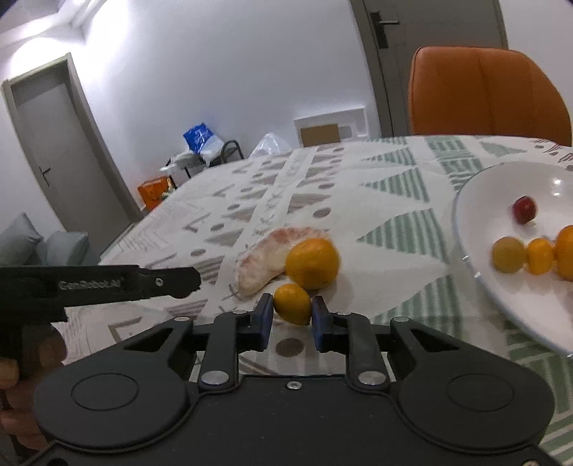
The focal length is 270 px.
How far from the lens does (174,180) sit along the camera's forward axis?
2032 millimetres

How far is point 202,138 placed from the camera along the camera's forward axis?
5.693 feet

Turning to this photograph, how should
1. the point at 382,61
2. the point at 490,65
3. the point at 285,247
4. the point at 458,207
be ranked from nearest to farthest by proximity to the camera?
the point at 458,207
the point at 285,247
the point at 490,65
the point at 382,61

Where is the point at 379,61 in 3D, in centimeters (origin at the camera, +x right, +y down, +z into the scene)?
(47.3, -98.4, 121.0)

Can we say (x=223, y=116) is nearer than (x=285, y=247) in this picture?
No

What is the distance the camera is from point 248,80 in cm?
151.4

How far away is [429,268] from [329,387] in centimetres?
14.6

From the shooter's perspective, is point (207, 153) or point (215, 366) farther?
point (207, 153)

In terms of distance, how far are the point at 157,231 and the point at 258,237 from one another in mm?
195

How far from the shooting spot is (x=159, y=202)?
224.7cm

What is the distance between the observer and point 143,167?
2259mm

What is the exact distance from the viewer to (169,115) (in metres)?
1.833

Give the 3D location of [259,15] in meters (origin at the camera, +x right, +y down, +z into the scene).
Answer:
(-0.212, -1.348, 1.202)

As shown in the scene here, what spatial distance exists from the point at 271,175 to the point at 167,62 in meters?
1.916

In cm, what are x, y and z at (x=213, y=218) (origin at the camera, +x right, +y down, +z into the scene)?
(-10.3, -2.4, 33.0)

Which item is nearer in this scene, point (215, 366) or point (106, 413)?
point (106, 413)

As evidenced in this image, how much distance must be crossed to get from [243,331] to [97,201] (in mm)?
2775

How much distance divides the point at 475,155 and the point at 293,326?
30.8 centimetres

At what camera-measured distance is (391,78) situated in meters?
1.251

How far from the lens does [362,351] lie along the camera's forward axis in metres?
0.070

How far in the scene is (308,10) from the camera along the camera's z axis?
1.123m

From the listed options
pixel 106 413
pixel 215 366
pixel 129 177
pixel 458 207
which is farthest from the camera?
pixel 129 177

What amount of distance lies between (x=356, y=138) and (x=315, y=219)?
57.23 inches
